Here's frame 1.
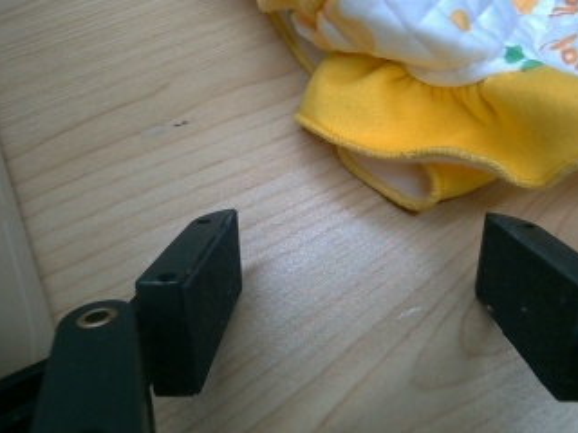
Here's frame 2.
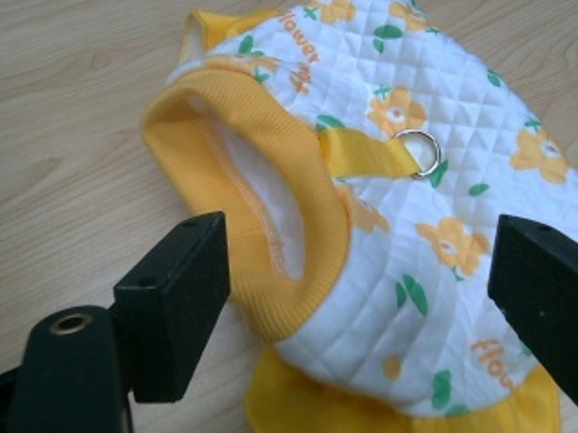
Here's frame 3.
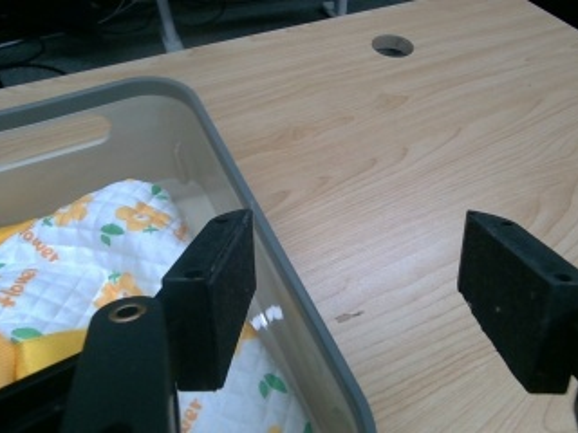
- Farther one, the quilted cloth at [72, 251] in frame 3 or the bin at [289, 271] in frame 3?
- The quilted cloth
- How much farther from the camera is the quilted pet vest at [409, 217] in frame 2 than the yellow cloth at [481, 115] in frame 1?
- 5.1 cm
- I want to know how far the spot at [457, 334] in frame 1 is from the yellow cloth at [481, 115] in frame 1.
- 6.0 cm
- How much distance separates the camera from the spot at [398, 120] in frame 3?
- 36.8 cm
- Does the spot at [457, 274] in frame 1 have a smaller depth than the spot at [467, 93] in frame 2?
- Yes
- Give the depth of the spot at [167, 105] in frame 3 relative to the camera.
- 26.7 cm
